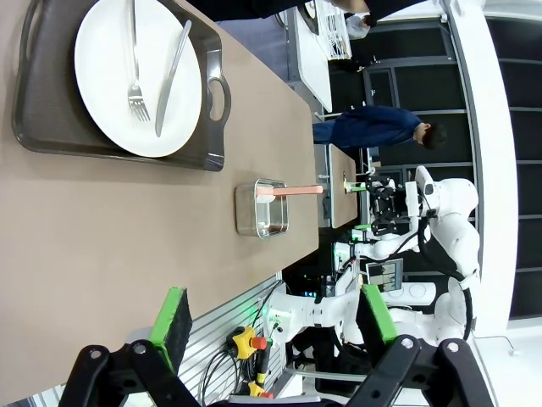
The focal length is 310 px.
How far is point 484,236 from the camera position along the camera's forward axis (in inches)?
137.06

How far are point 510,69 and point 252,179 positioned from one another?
15.455ft

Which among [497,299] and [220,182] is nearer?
[220,182]

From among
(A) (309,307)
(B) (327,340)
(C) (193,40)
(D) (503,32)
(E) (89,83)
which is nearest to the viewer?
(E) (89,83)

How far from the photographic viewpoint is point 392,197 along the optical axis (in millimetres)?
709

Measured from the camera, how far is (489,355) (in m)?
2.947

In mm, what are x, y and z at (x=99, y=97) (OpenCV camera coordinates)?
(-206, -134, 316)

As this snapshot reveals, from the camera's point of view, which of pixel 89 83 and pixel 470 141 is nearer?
pixel 89 83

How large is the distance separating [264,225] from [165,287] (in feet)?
1.201

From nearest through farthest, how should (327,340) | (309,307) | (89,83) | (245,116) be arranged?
(89,83) < (245,116) < (309,307) < (327,340)

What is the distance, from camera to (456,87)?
12.313 feet

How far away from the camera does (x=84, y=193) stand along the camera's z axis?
0.320 meters

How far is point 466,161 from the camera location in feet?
12.434

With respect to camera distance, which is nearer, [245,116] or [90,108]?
[90,108]

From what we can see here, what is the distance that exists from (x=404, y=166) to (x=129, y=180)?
443.1cm

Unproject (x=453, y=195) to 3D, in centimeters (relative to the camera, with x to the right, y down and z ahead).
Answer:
(46.0, -3.2, 67.9)

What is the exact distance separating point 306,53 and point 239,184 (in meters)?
0.933

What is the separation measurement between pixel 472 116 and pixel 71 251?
4648 mm

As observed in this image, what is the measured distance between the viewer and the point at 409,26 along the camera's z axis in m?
3.949

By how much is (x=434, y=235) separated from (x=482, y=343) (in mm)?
4055

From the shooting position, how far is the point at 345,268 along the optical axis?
2.338m

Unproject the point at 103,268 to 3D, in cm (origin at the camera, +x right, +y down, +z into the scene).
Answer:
(-20.8, 7.5, 34.2)

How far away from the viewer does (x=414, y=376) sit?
92mm
